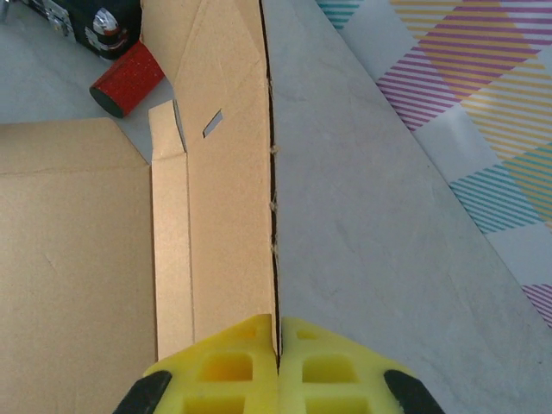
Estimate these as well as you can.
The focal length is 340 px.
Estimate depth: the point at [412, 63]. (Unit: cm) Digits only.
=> 42.4
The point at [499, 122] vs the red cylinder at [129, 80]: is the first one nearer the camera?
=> No.
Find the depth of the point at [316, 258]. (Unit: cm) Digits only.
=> 37.9
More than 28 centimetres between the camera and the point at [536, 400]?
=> Yes.
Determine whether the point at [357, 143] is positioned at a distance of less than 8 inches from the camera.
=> No.
